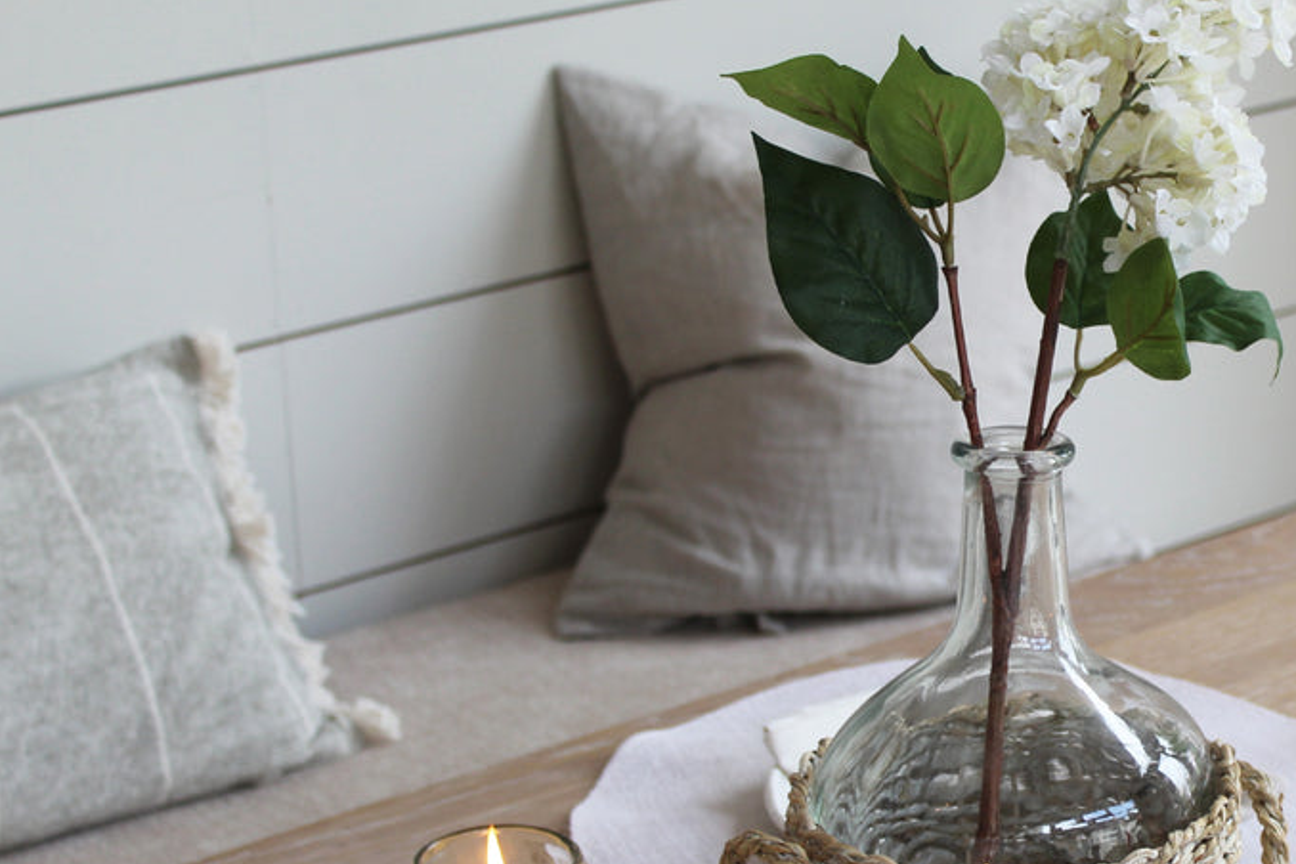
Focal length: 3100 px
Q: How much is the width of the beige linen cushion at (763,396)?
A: Around 1.5 feet.
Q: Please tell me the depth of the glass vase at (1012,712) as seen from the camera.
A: Around 3.8 feet.
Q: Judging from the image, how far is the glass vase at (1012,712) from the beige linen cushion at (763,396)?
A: Around 3.7 feet.
